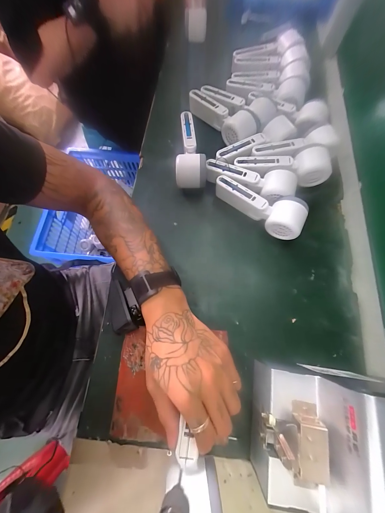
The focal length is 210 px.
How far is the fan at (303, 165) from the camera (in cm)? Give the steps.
Edges: (234, 165), (328, 151)
Real size ≈ 17.3 cm
Apparent size = √((328 − 234)² + (165 − 151)²) = 95 px
Depth = focal length × real size ÷ apparent size = 210 × 17.3 ÷ 95 = 38.2 cm
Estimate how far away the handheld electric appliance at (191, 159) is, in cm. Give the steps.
Edges: (190, 111), (189, 189)
Real size ≈ 15.5 cm
Apparent size = √((190 − 189)² + (189 − 111)²) = 78 px
Depth = focal length × real size ÷ apparent size = 210 × 15.5 ÷ 78 = 41.7 cm
